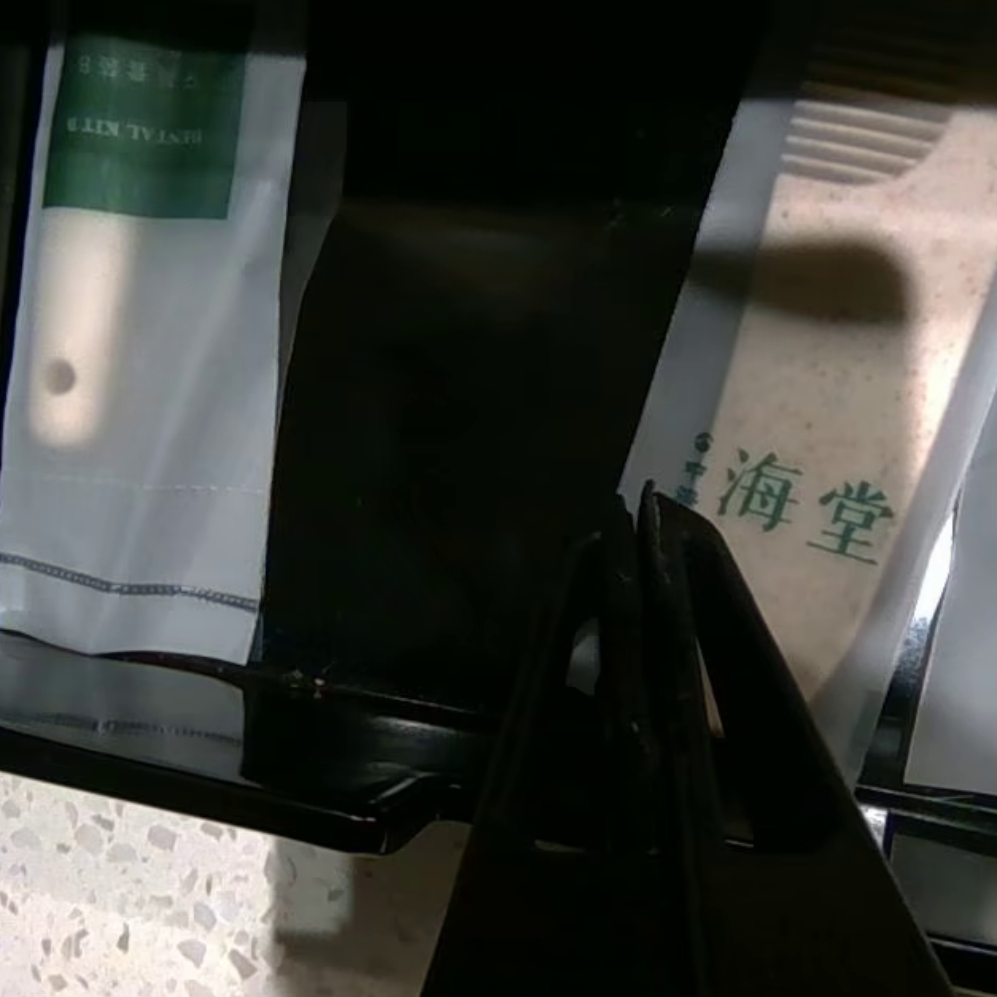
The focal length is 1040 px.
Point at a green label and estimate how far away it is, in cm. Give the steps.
Pixel: (143, 140)
Opposite edges: (55, 118), (237, 138)
Size in pixels = √((237 − 55)² + (138 − 118)²) = 183 px
Physical size ≈ 2.5 cm
Distance from the camera = focal length × physical size / size in pixels = 1040 × 2.5 / 183 = 14.2 cm
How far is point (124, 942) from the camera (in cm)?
16.2
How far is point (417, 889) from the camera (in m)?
0.153
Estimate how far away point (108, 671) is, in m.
0.144
